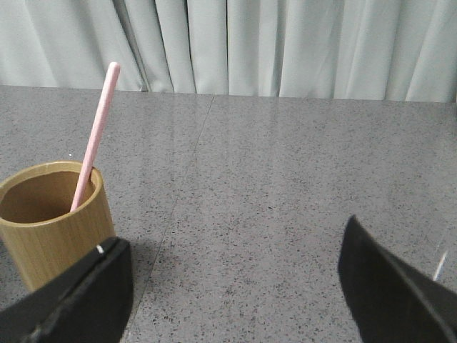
Prompt: How far away along the pointing direction is the tan bamboo holder located at 46,237 from the gripper fingertips, in cm?
Response: 11.9

Prompt: How deep is the pale pink chopstick located at 115,68 relative to the fingertips, in the gripper's pointing direction, in cm?
Response: 17.9

Prompt: How far does the tan bamboo holder located at 46,237 sit to either side of the jaws, in cm? Count left as positive.
Response: 13.1

Prompt: Could you work out how far sideways the hand has to go to line up with the pale pink chopstick located at 115,68, in cm? Use signs: + is left.
Response: 8.9

